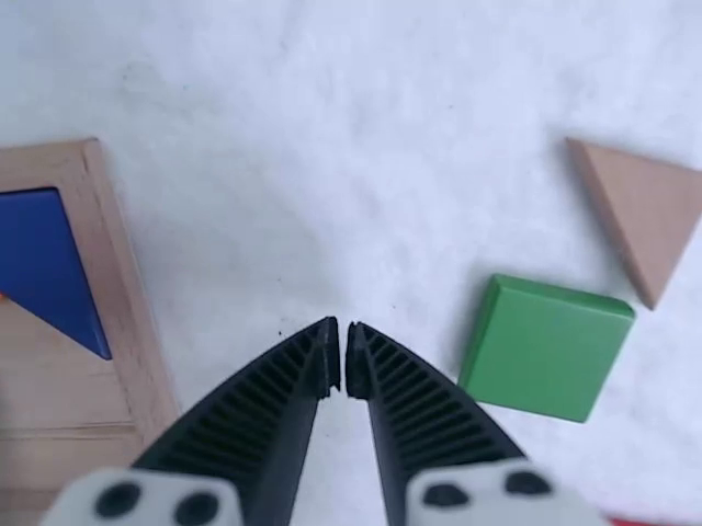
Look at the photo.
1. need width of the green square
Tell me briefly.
About 3.6 cm, judging by the image.
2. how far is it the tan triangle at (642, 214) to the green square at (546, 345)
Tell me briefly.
Straight line: 3.9 cm.
